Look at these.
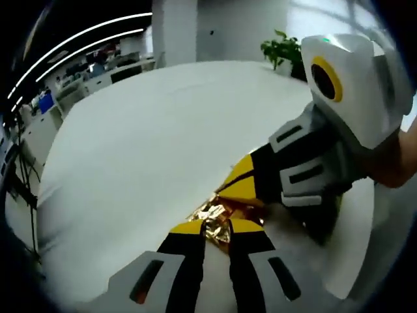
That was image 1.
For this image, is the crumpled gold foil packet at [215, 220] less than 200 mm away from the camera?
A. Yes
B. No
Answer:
A
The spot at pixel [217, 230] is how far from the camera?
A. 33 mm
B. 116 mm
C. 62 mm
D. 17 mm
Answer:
B
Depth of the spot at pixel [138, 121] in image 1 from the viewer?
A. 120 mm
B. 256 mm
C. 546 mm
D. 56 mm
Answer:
B
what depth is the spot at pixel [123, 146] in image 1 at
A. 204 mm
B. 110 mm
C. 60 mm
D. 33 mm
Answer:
A
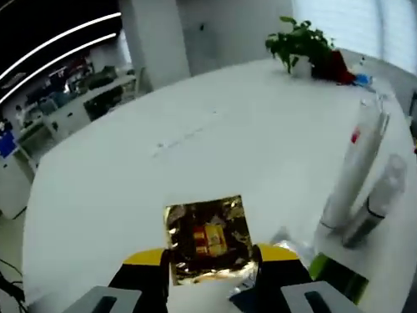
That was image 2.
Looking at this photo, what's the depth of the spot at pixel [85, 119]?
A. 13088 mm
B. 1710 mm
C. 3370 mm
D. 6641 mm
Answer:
B
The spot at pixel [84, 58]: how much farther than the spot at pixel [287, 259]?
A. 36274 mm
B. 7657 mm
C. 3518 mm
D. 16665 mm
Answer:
C
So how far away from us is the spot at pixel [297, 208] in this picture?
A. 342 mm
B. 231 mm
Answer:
B
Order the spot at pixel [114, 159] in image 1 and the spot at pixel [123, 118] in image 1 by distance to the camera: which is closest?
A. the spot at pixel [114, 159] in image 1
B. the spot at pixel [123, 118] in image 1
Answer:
A
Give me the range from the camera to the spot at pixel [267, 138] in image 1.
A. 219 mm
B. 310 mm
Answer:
A
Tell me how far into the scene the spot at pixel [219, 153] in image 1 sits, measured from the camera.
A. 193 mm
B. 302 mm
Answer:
A
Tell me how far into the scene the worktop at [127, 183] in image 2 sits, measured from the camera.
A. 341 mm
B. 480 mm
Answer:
A
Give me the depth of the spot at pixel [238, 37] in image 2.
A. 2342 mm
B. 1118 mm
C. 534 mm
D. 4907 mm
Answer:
A
